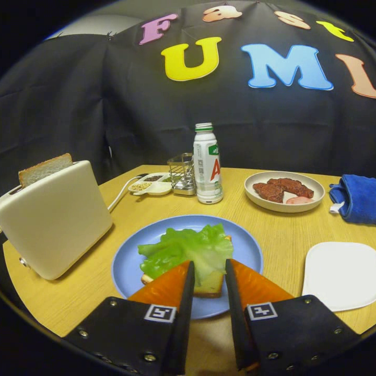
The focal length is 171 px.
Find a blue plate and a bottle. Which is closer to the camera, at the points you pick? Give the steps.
Blue plate: at (125, 261), depth ≈ 20.2 cm
Bottle: at (207, 164), depth ≈ 37.3 cm
Compare the depths: 20.2 < 37.3
Closer: blue plate
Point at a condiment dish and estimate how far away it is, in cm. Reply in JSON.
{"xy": [150, 185], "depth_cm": 51.0}
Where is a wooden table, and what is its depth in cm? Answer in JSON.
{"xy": [276, 229], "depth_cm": 29.0}
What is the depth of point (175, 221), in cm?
29.1
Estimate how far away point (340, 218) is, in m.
0.284
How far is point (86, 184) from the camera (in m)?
0.251
